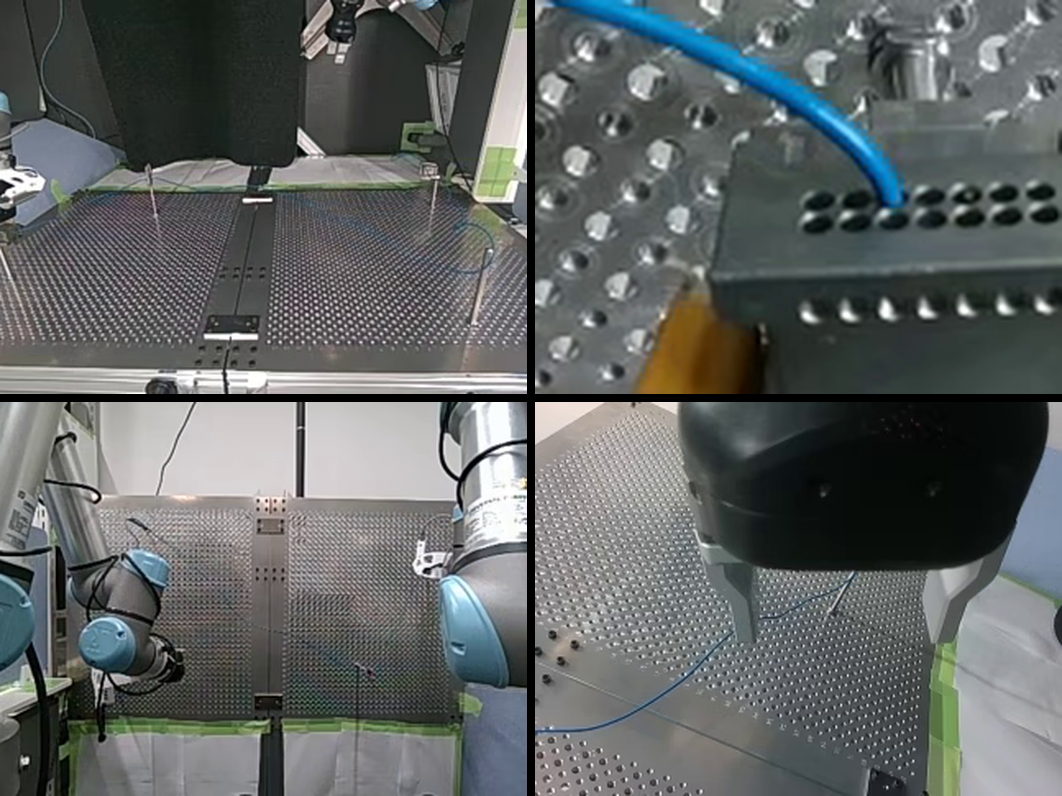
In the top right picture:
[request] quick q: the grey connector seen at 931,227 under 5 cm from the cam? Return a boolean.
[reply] false
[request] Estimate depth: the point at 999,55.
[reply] 24.2 cm
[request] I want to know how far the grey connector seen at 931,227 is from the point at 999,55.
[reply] 13.4 cm
